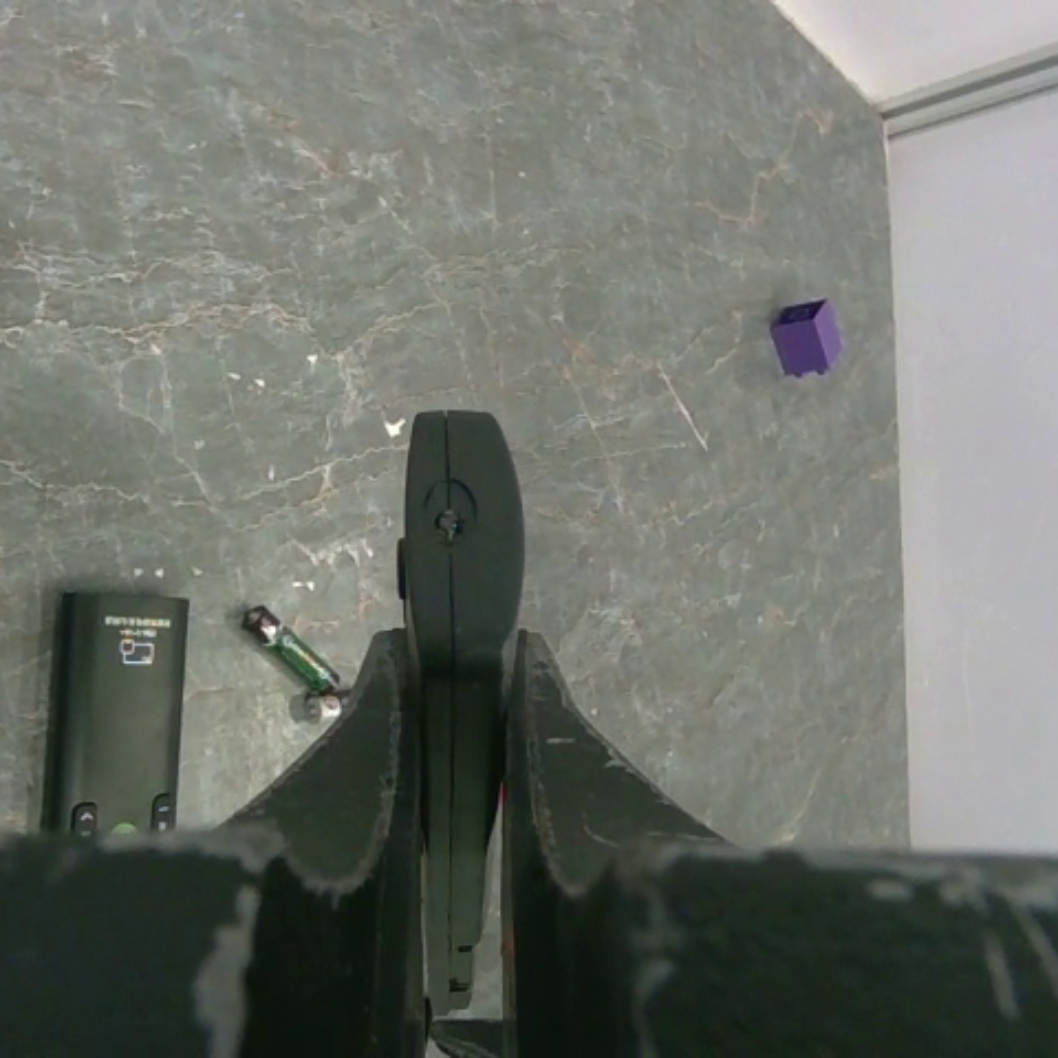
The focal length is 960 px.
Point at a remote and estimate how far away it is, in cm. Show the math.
Pixel: (111, 792)
Endpoints: (52, 710), (180, 719)
Apparent span = sqrt((180 - 52)^2 + (719 - 710)^2) = 128 px
Physical span: about 3.7 cm
Distance = focal length * physical span / apparent span = 960 * 3.7 / 128 = 27.8 cm
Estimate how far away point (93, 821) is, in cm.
27.1
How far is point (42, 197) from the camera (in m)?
0.282
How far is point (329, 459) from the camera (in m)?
0.358
